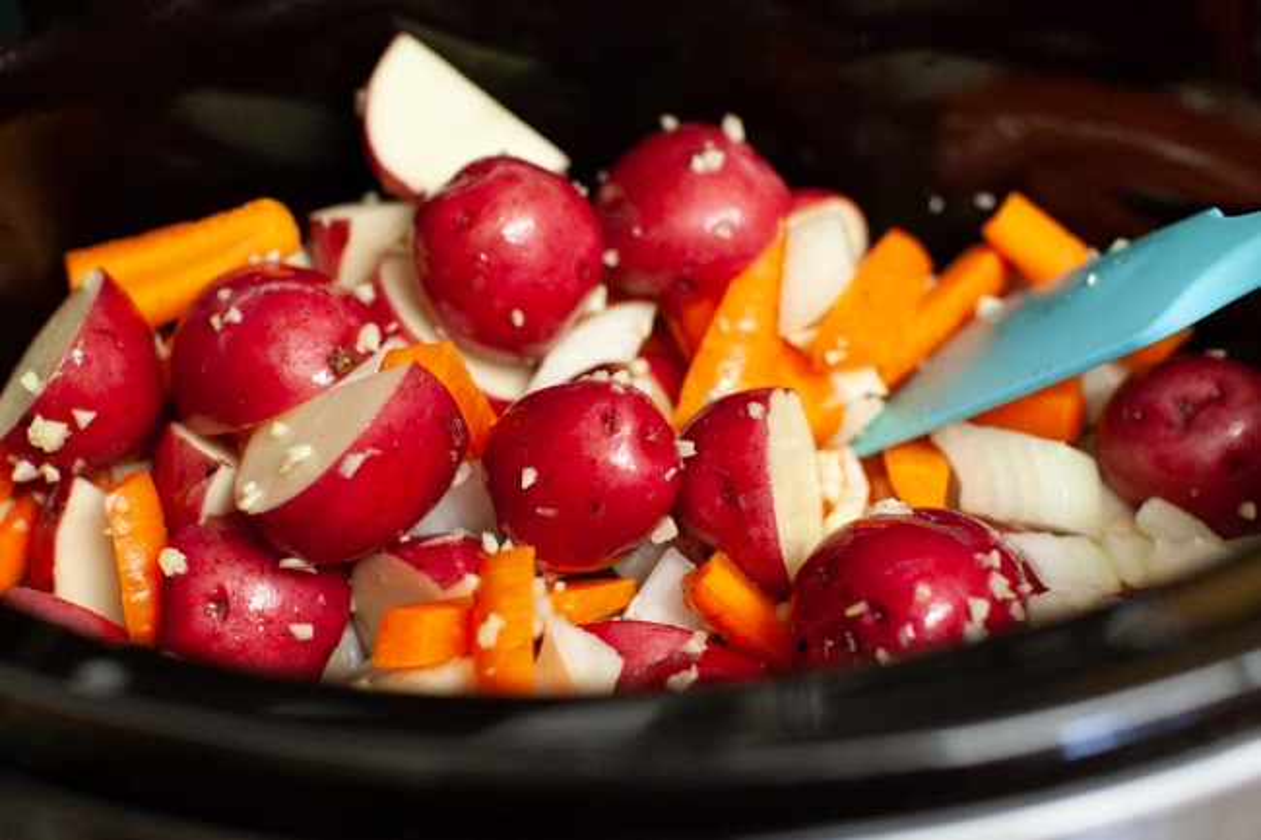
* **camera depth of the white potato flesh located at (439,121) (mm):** 541
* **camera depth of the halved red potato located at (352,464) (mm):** 448
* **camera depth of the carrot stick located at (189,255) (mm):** 527
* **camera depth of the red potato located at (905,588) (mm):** 416
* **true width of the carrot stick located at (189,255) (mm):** 19
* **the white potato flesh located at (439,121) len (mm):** 57
